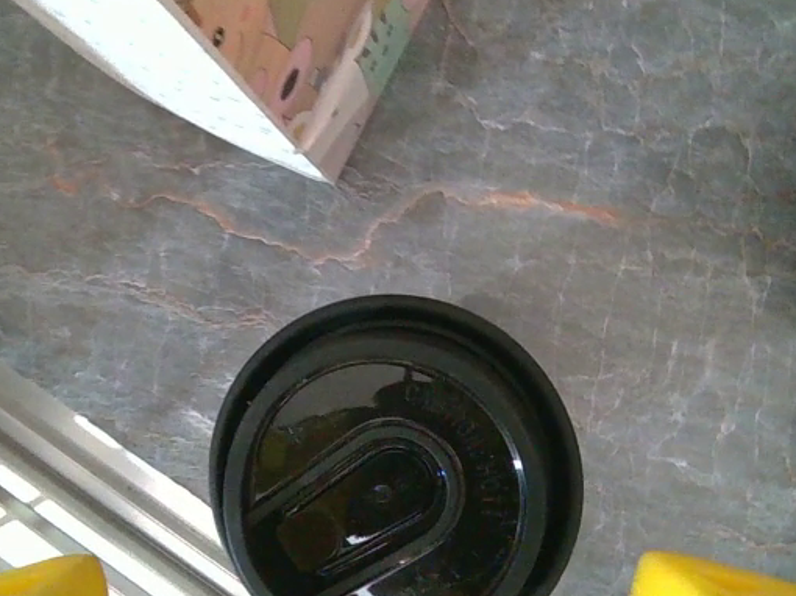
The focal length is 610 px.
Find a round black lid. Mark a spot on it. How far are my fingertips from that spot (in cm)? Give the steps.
Where the fingertips would meet: pixel (367, 581), depth ~ 9.3 cm
Round black lid: pixel (395, 459), depth ~ 13.3 cm
Ahead = object depth - fingertip depth = 13.3 - 9.3 = 4.0 cm
Right of the fingertips ~ 0.6 cm
Down from the fingertips ~ -1.2 cm
Total distance = sqrt(ahead**2 + right**2 + down**2) = sqrt(4.0**2 + 0.6**2 + (-1.2)**2) = 4.2 cm
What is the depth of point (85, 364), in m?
0.28
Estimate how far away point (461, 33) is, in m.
0.24
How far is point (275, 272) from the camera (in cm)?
26.0
